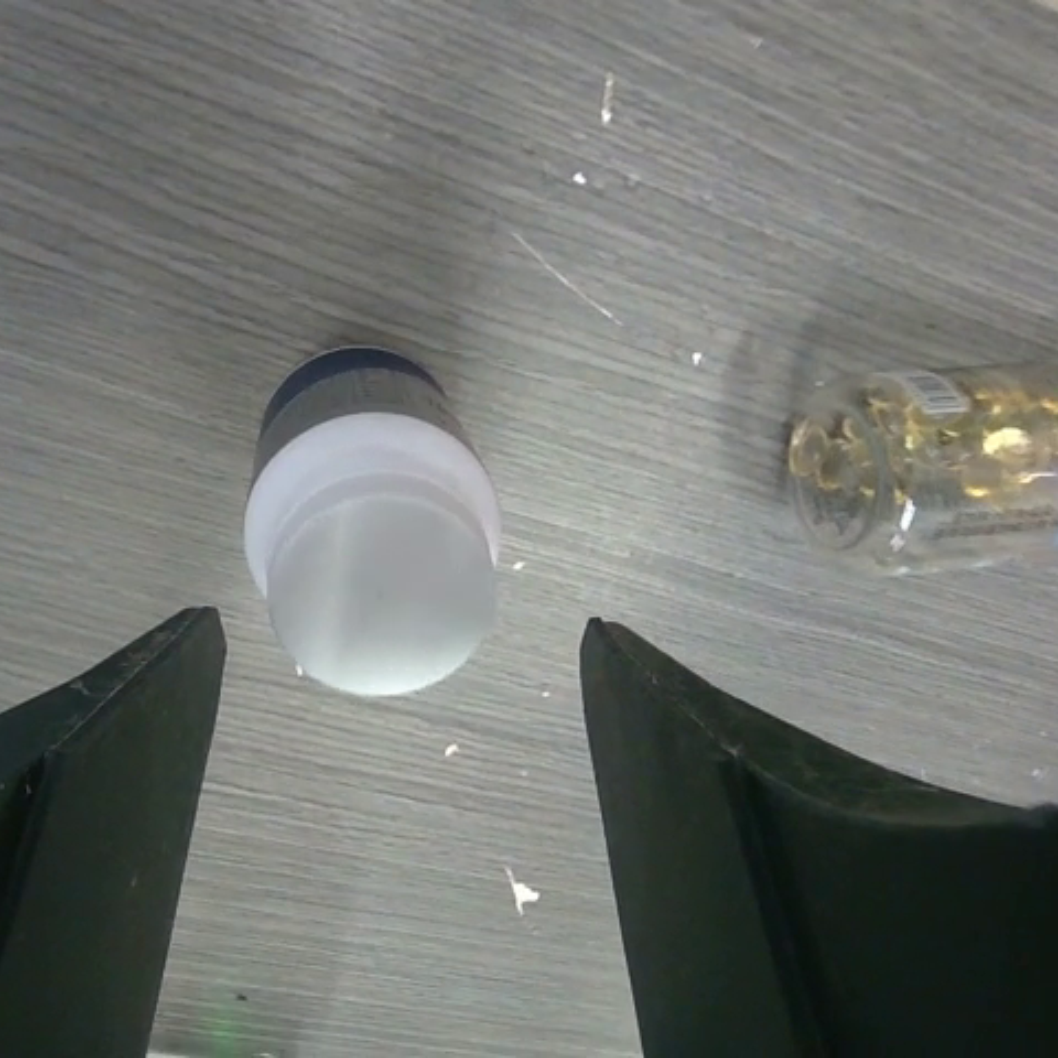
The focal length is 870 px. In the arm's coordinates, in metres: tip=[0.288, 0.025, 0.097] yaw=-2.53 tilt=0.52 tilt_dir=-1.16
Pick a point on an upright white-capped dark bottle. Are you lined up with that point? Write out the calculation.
Upright white-capped dark bottle: at (375, 530)
Spot straight below the gripper: (397, 630)
Error right in the picture ≈ -0.004 m
Error up in the picture ≈ 0.020 m
Picture right, in the arm's axes = (cos(yaw), sin(yaw)) = (cos(-2.53), sin(-2.53)) = (-0.819, -0.574)
Picture up, in the arm's axes = (-sin(yaw), cos(yaw)) = (0.574, -0.819)
Move = error right · picture right + error up · picture up = -0.004 · (-0.819, -0.574) + 0.020 · (0.574, -0.819) = (0.015, -0.014) m
Goal = tip + move = (0.288, 0.025) + (0.015, -0.014) = (0.303, 0.011) m
Distance to move = √(0.015² + (-0.014)²) = 0.021 m
Lined up (within 0.02 m)? 0.021 ≥ 0.02, so no
